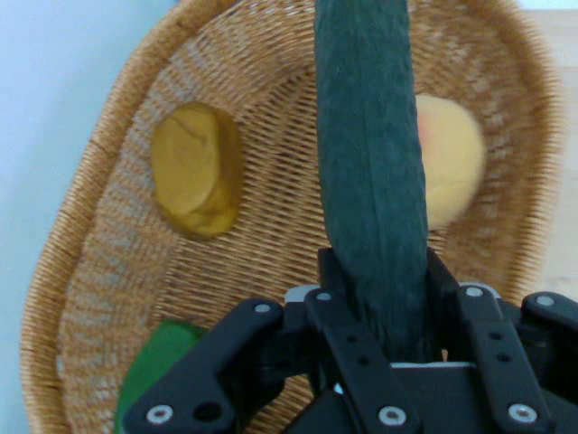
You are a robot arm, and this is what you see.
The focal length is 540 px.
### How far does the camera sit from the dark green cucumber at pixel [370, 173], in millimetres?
Somewhere near 172 millimetres.

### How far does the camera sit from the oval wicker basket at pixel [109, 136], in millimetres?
Somewhere near 340 millimetres.

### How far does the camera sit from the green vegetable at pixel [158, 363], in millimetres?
Somewhere near 285 millimetres.

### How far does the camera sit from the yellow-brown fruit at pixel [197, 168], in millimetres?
Somewhere near 330 millimetres.

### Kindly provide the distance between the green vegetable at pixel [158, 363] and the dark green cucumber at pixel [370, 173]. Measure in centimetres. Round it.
Best guess: 17 centimetres.

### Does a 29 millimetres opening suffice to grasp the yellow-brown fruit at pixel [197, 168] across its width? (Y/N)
N

